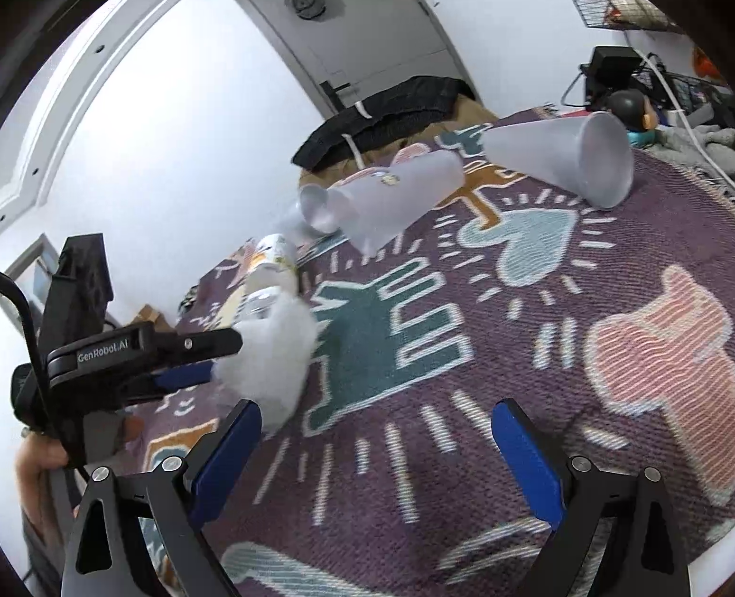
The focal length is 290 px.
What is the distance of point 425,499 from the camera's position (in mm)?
115

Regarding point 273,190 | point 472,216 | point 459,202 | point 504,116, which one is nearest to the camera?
point 472,216

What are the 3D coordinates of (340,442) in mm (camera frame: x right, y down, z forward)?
(-17, 89, 166)

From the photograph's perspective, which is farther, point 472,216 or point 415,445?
point 472,216

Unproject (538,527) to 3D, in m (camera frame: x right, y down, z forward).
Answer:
(0.072, 0.094, 0.078)

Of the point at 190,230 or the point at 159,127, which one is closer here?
the point at 159,127

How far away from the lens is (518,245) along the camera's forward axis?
0.209 meters

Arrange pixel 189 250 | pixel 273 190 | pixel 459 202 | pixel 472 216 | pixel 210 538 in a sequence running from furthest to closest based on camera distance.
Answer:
pixel 189 250
pixel 273 190
pixel 459 202
pixel 472 216
pixel 210 538

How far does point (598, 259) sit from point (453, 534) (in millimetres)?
190

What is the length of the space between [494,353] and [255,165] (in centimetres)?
181.3

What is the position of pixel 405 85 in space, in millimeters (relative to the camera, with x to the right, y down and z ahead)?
(87, -526, 574)

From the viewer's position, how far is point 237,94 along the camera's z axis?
4.188 feet

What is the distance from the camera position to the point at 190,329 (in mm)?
469

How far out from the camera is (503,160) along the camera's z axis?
0.295 metres

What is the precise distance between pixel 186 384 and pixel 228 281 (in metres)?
0.391

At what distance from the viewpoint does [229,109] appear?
132.6 cm

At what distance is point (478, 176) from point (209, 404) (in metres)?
0.422

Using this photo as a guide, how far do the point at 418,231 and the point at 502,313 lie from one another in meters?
0.157

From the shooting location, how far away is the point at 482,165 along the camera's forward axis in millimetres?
360

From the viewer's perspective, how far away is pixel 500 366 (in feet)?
0.485

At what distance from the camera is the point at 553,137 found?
0.611ft

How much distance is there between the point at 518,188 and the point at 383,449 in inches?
11.20
